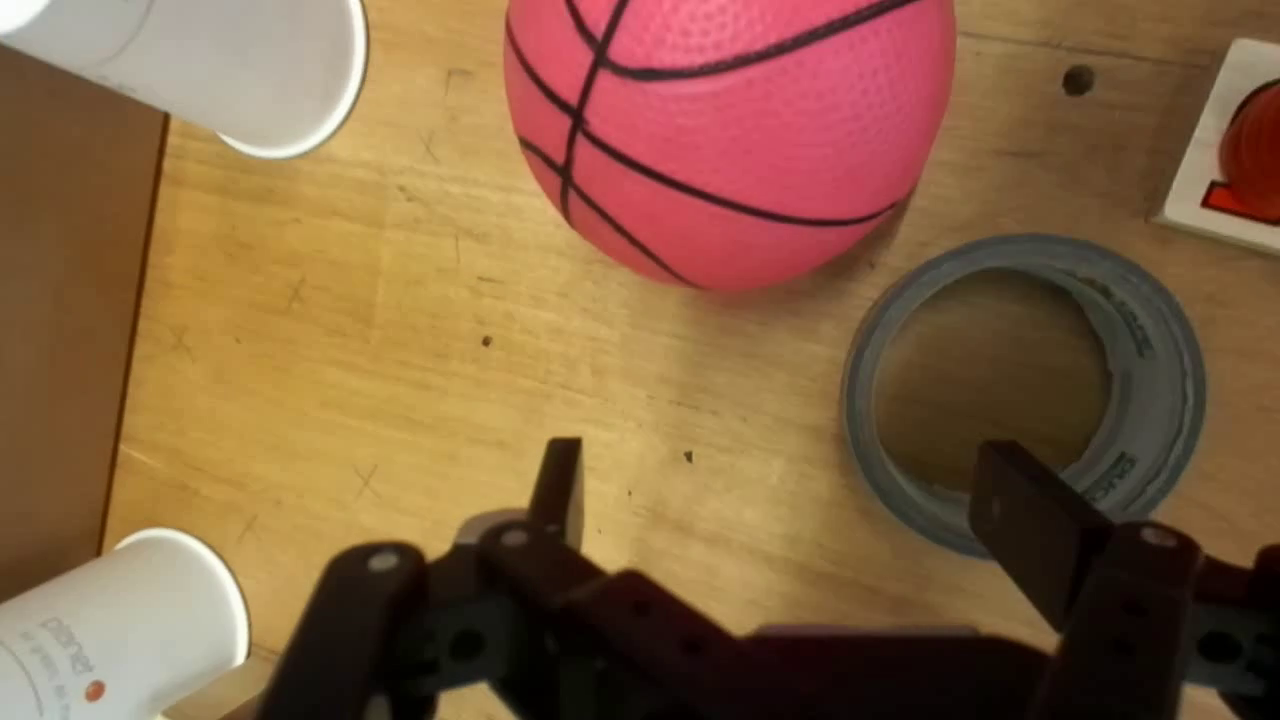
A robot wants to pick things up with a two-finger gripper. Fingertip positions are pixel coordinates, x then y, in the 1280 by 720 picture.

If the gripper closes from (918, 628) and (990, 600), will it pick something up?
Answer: No

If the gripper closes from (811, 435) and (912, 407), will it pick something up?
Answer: Yes

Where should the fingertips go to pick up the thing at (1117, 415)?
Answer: [[1038, 314], [1098, 223]]

